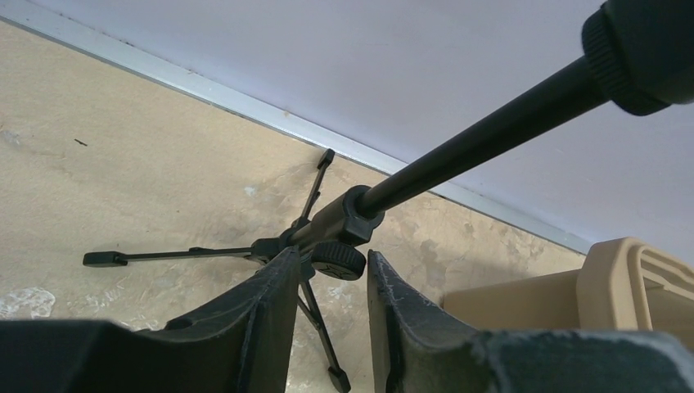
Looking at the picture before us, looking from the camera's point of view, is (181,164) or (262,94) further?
(262,94)

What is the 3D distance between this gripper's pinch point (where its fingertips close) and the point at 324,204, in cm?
17.0

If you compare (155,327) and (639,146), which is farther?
(639,146)

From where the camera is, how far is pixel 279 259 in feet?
0.42

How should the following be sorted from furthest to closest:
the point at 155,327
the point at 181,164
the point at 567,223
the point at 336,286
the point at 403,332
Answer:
1. the point at 567,223
2. the point at 336,286
3. the point at 181,164
4. the point at 155,327
5. the point at 403,332

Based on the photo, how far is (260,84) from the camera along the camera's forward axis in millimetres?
318

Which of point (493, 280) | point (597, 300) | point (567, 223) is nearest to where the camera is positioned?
point (597, 300)

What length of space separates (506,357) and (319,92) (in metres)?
0.31

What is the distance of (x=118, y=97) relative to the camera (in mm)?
261

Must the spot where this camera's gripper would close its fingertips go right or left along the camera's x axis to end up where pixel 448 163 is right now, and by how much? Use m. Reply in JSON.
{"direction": "right", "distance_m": 0.034}

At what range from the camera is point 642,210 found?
40.2 cm

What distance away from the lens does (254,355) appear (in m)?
0.08

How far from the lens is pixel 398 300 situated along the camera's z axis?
91 mm

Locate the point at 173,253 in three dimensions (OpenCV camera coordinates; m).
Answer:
(-0.126, 0.038, 0.245)

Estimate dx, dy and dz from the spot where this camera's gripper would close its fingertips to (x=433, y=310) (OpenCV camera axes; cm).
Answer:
(2.8, 0.3, -6.3)

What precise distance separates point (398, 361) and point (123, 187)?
0.25m

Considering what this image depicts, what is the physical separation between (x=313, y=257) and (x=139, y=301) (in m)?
0.16

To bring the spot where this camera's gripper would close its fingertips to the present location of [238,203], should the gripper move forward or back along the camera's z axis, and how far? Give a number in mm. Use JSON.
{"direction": "forward", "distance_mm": 132}

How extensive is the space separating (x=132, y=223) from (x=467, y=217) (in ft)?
1.06

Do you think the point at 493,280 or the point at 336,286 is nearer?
the point at 336,286

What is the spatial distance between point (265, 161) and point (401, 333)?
0.26 meters

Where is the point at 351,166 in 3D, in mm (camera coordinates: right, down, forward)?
(-1, -32, 343)

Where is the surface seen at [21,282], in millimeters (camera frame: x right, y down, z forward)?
(-195, 49, 205)

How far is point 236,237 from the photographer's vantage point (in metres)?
0.27

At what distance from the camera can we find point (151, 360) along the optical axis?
0.04 metres

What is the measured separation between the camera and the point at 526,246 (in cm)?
43.0

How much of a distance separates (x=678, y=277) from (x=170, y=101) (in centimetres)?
38.5
